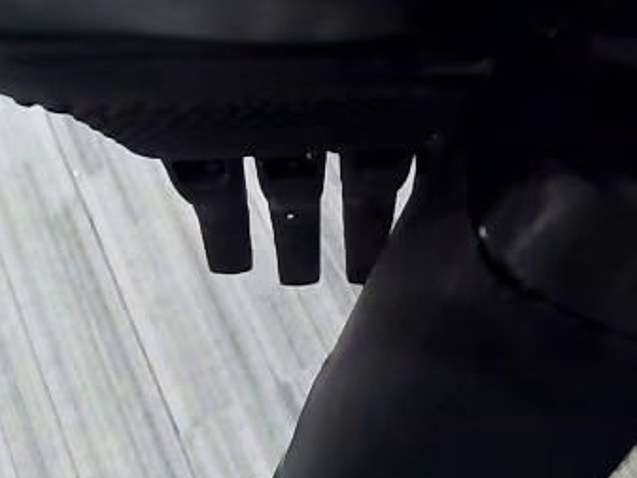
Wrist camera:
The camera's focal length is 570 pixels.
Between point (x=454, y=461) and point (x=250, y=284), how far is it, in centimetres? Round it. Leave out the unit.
58

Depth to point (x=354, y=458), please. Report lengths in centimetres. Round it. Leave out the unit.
8

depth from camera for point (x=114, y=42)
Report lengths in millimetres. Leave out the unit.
52

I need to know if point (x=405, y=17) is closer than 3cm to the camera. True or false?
false

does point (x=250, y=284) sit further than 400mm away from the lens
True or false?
true

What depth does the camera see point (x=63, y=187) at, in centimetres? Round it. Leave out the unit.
73

